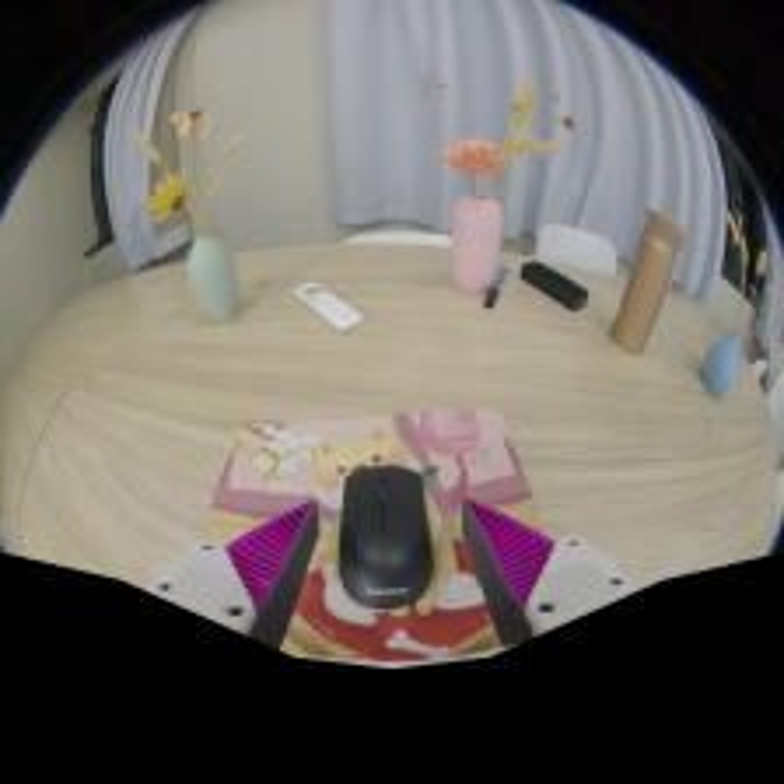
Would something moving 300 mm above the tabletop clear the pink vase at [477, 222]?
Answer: Yes
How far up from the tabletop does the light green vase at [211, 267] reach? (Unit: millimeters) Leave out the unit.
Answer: 127
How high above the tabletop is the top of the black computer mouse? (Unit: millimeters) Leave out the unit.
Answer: 39
